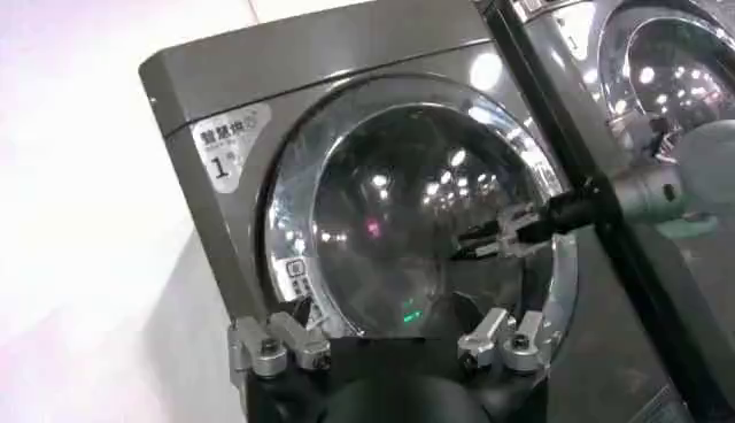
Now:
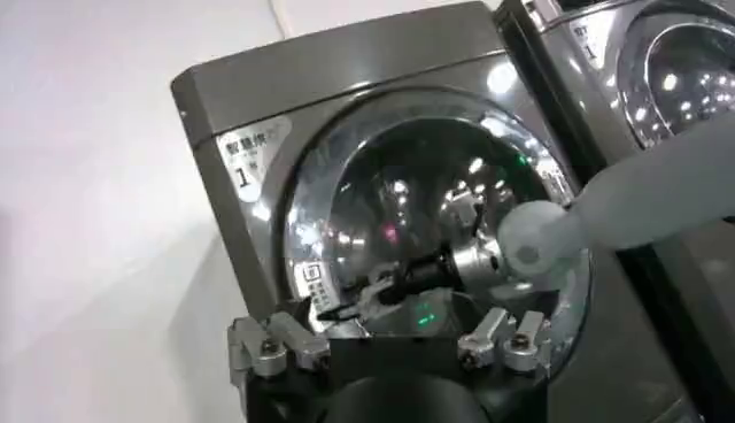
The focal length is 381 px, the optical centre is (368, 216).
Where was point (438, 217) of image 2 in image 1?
[421, 211]
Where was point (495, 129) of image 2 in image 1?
[481, 118]
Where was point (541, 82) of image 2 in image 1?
[525, 72]
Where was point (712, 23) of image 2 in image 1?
[685, 16]
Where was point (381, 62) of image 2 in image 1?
[364, 49]
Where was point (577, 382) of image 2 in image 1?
[565, 373]
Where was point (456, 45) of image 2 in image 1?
[440, 33]
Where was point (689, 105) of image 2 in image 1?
[666, 98]
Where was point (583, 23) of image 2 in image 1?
[566, 14]
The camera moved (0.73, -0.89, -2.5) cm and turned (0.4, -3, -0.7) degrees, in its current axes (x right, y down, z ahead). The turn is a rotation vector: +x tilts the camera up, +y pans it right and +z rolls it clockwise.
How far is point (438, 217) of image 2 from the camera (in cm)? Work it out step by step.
In image 1: (421, 211)
Lens distortion: small
With the camera's turn undone = (421, 211) rotated by (-0.4, 3, 0.7) degrees = (442, 214)
Disparity in x = 442 - 438 = 4 px, too small to triangulate
Depth by eye ≈ 68.7 cm
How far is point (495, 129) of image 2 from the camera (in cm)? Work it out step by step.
In image 1: (481, 118)
Lens distortion: small
With the camera's turn undone = (481, 118) rotated by (-0.4, 3, 0.7) degrees = (504, 121)
Disparity in x = 504 - 495 = 9 px, too small to triangulate
Depth by eye ≈ 69.1 cm
